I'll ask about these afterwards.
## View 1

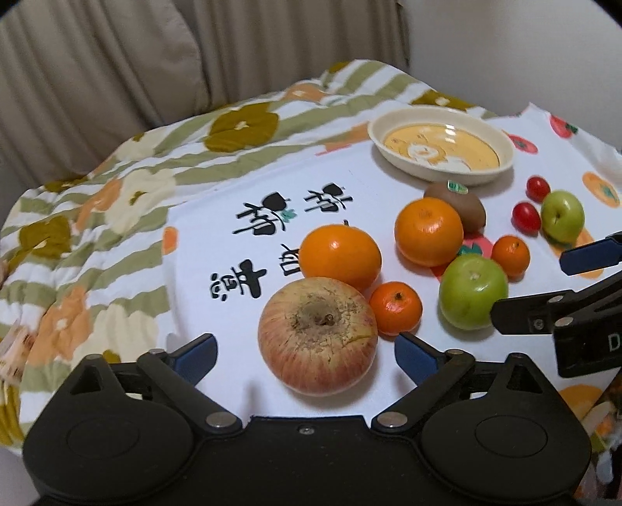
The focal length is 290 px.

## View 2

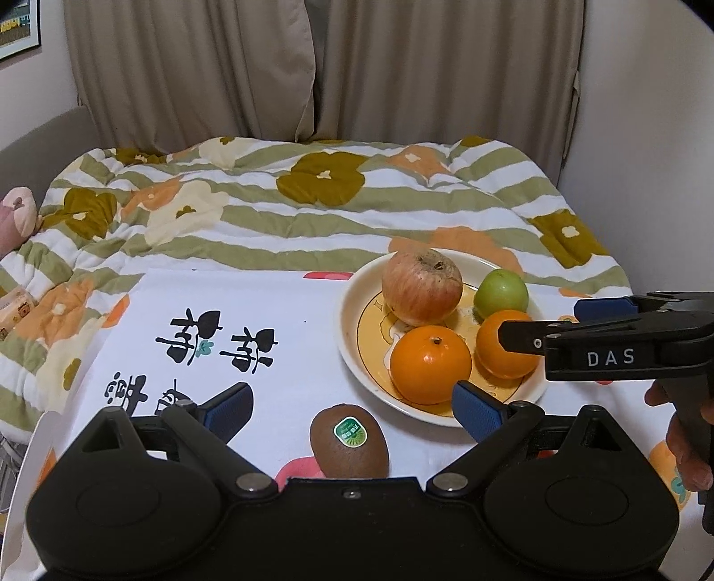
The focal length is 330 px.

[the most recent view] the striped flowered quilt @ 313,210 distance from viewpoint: 80.7 cm
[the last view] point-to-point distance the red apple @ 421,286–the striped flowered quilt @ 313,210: 61.1 cm
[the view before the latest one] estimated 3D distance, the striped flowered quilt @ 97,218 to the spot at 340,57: 129.8 cm
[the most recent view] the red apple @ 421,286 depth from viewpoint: 26.3 cm
